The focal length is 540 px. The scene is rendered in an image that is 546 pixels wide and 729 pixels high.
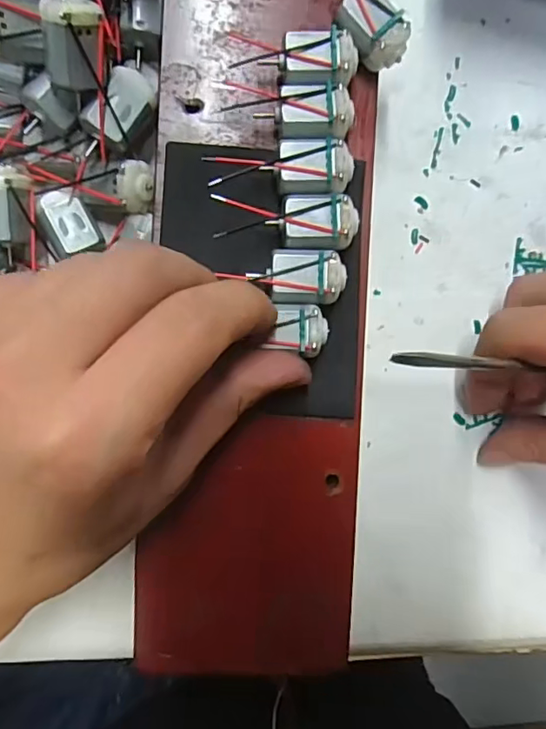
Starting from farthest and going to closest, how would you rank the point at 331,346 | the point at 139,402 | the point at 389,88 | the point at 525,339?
the point at 389,88
the point at 331,346
the point at 525,339
the point at 139,402

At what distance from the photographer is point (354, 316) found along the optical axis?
0.693 ft

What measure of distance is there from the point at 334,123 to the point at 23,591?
0.184 m

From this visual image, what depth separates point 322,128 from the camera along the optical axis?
0.644 feet

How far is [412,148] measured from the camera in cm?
23.9

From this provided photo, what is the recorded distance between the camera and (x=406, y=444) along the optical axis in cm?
24.0

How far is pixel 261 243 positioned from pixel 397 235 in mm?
67

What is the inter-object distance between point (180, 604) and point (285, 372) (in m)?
0.098

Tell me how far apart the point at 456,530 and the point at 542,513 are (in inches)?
1.60

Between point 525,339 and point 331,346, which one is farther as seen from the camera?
point 331,346

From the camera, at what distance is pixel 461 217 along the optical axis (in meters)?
0.241

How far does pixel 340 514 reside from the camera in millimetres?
211

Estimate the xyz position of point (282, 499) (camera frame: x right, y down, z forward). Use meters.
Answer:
(0.004, 0.052, 0.209)

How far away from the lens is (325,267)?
19.4 centimetres

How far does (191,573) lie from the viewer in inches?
8.16

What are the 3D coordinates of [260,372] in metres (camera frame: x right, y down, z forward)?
(-0.004, 0.003, 0.185)

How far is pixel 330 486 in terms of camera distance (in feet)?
0.694

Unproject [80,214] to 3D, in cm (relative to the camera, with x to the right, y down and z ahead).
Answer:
(-7.6, -5.9, 21.4)

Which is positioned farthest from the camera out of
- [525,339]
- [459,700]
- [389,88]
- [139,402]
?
[459,700]

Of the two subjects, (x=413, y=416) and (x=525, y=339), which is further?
(x=413, y=416)

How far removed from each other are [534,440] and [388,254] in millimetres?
98

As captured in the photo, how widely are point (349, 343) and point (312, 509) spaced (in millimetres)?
66

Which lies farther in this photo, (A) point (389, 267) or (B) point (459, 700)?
(B) point (459, 700)
